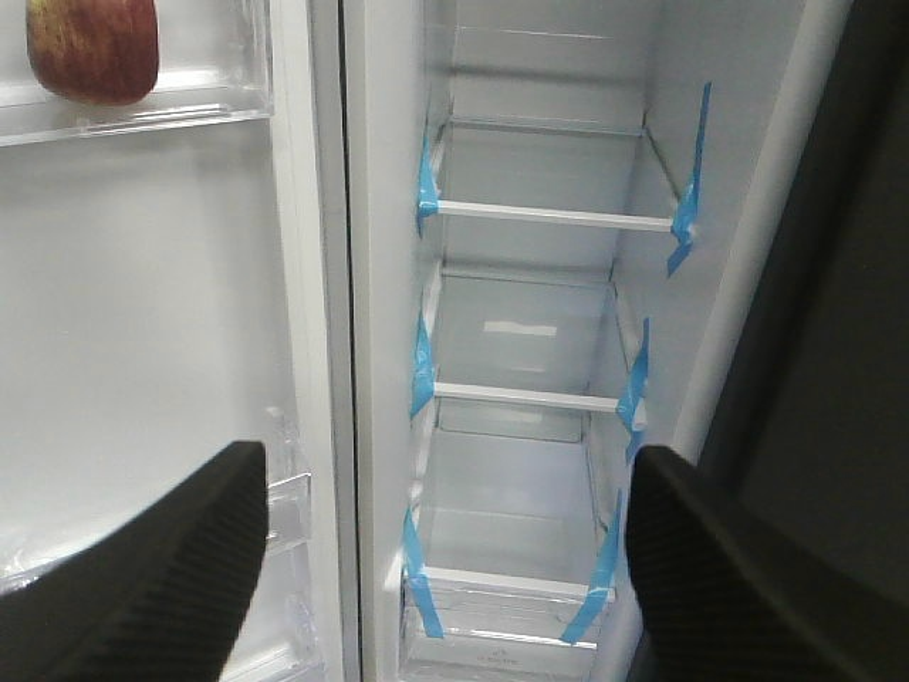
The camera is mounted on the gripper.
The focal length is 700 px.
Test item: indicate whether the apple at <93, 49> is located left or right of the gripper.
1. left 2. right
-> 1. left
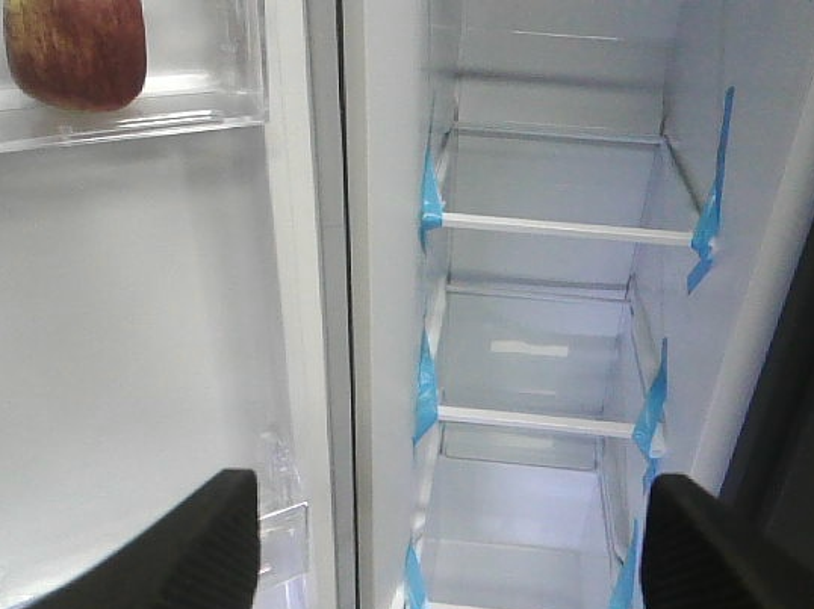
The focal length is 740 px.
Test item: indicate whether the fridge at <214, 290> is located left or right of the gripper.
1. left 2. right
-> 1. left
